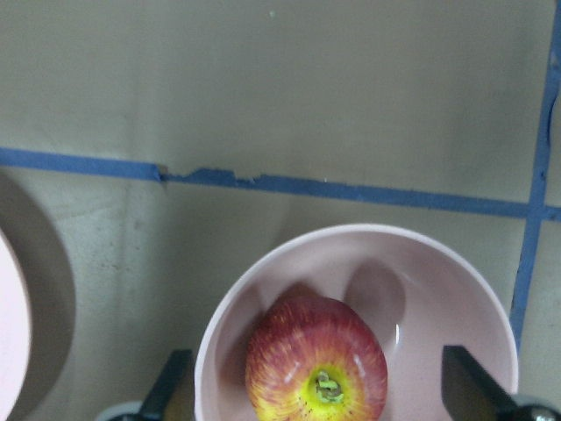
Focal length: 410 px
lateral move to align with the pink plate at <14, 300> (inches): 6.2 left
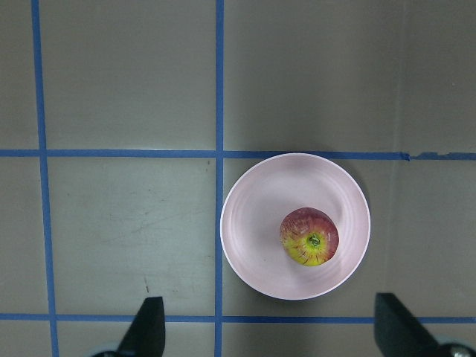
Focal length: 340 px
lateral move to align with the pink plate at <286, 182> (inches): 2.0 right
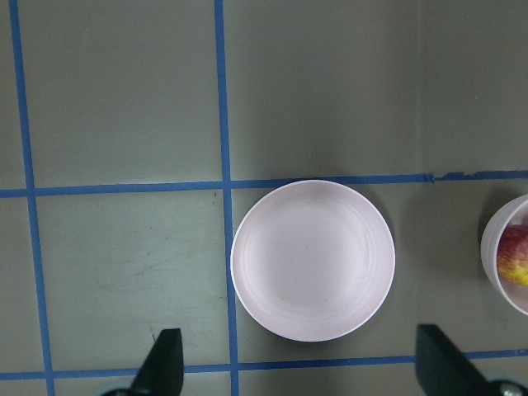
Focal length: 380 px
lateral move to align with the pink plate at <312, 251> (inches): 1.8 right
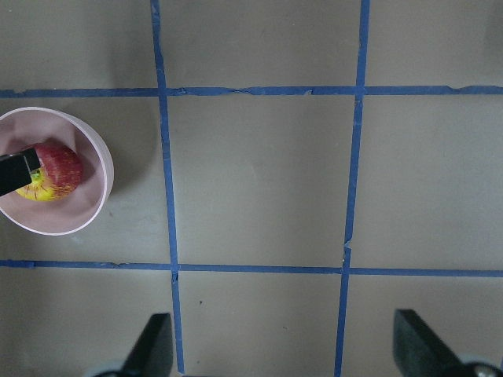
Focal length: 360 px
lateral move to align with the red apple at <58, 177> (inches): 9.3 left
